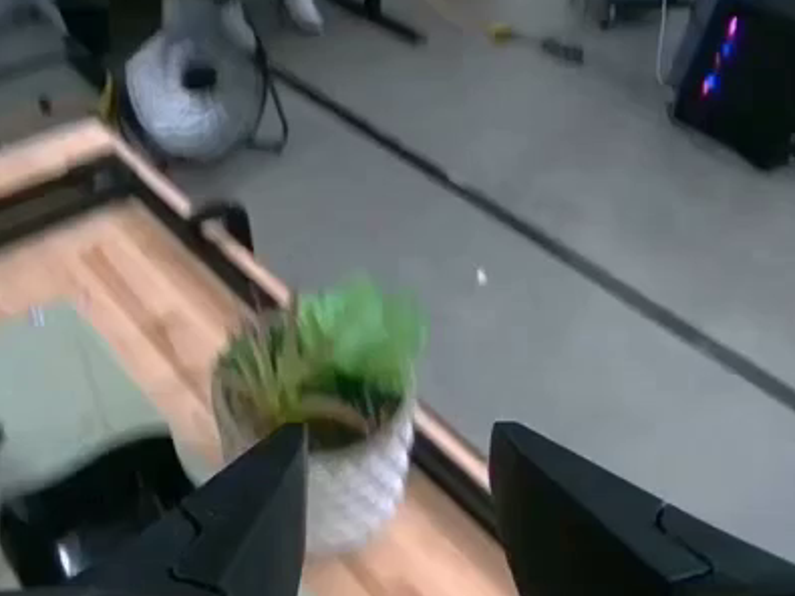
Should you shift left or right to be lined up with the small green potted plant? left
gripper pushed 20 cm where it points... still short of the small green potted plant? yes
